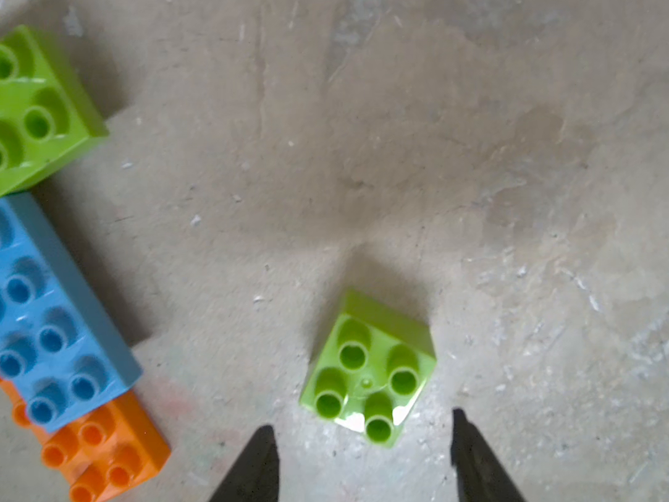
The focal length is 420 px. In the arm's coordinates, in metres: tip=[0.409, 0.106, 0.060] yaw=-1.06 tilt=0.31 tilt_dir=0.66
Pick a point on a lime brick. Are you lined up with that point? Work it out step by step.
Lime brick: pixel (375, 363)
Spot straight below the gripper: (369, 381)
Error right in the picture ≈ 0.002 m
Error up in the picture ≈ 0.005 m
Picture right, in the arm's axes = (cos(yaw), sin(yaw)) = (cos(-1.06), sin(-1.06)) = (0.489, -0.872)
Picture up, in the arm's axes = (-sin(yaw), cos(yaw)) = (0.872, 0.489)
Move = error right × picture right + error up × picture up = 0.002 × (0.489, -0.872) + 0.005 × (0.872, 0.489) = (0.005, 0.001) m
Goal = tip + move = (0.409, 0.106) + (0.005, 0.001) = (0.414, 0.107) m
Distance to move = √(0.005² + 0.001²) = 0.005 m
Lined up (within 0.02 m)? 0.005 < 0.02, so yes
